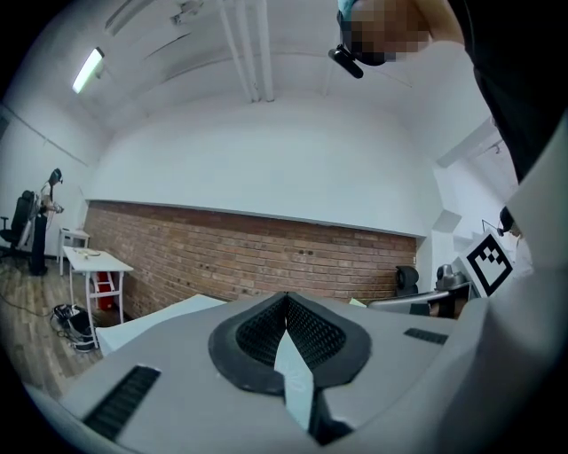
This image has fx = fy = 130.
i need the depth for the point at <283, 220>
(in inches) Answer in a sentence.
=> That's 40.6 inches.
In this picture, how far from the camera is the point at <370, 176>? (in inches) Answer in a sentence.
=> It's about 37.7 inches away.
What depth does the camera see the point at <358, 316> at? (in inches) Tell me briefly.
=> Roughly 2.5 inches.
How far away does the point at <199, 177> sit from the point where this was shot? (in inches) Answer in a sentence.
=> The camera is 37.8 inches from the point at <199, 177>.
